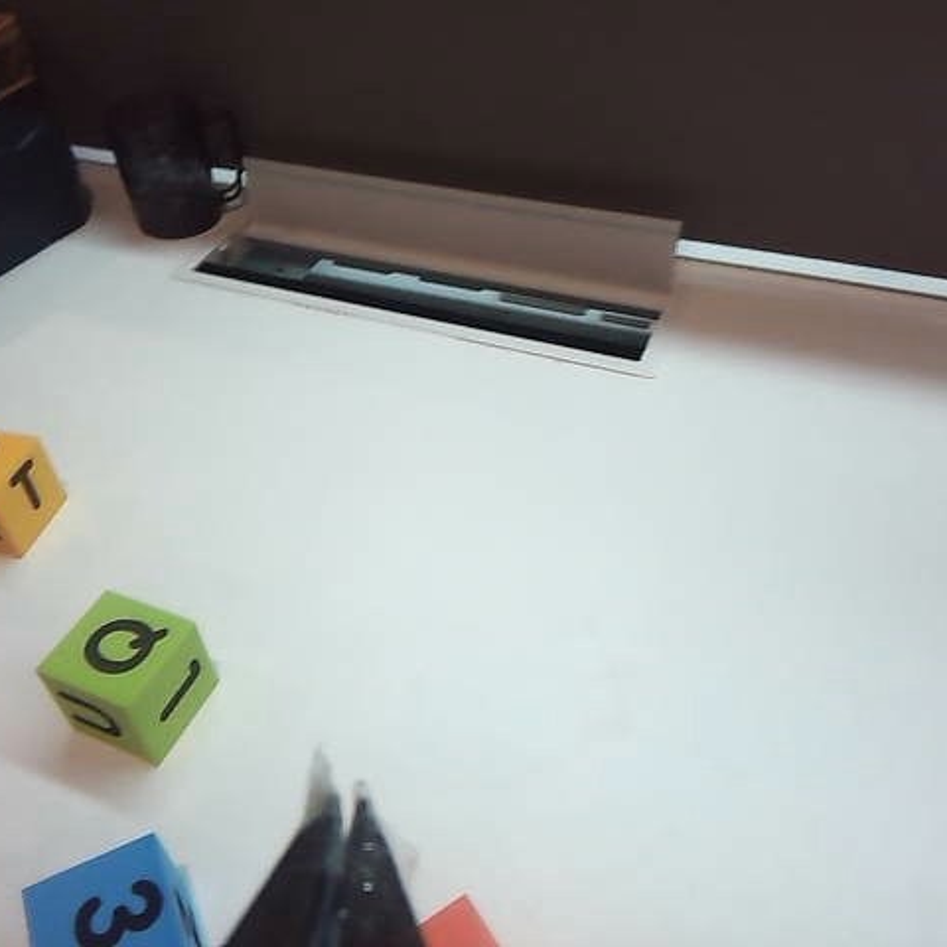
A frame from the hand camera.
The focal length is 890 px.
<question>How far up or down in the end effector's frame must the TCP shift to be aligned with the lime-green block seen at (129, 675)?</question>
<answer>8.0 inches down</answer>
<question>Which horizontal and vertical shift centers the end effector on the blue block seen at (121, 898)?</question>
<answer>4.1 inches left, then 8.7 inches down</answer>
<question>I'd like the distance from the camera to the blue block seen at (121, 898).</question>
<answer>About 12.9 inches</answer>
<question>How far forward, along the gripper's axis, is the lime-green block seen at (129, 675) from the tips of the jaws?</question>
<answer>About 8.9 inches</answer>
